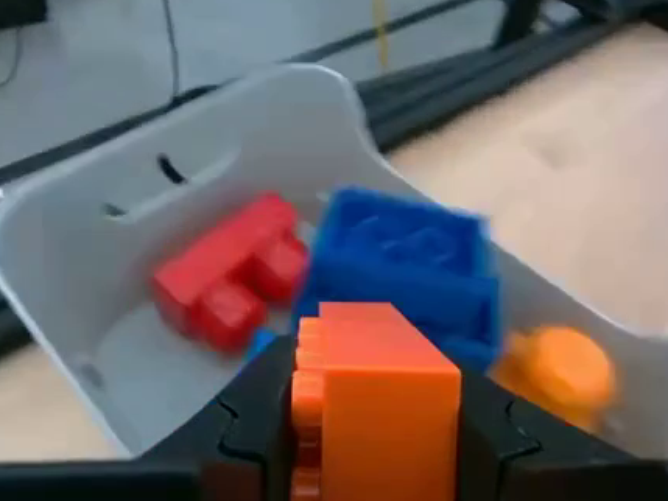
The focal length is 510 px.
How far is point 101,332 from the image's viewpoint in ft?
0.638

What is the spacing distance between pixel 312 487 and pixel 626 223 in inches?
10.62

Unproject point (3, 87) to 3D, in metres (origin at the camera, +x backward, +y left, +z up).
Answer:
(-1.606, 1.103, 0.545)

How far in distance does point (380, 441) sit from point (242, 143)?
151 millimetres

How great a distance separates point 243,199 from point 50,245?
0.081 meters

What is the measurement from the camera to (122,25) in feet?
6.328

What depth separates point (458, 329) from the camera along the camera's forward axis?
0.479ft

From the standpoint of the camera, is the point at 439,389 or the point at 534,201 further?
the point at 534,201

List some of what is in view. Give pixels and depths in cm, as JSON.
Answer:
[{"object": "orange brick", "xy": [372, 397], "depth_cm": 6.9}, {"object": "blue brick", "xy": [405, 269], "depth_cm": 14.7}, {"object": "red brick", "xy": [232, 271], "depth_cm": 19.1}]

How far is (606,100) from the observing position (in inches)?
14.06

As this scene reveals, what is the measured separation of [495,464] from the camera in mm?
62

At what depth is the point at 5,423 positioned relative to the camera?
174 mm

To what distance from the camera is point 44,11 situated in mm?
1872

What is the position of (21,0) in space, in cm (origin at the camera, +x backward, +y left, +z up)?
(-179.7, 116.4, 93.1)

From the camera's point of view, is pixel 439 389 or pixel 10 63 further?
pixel 10 63

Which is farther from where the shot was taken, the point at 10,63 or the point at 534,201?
the point at 10,63

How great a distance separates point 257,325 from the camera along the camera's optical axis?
19.0cm

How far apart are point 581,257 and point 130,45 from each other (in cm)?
197.8
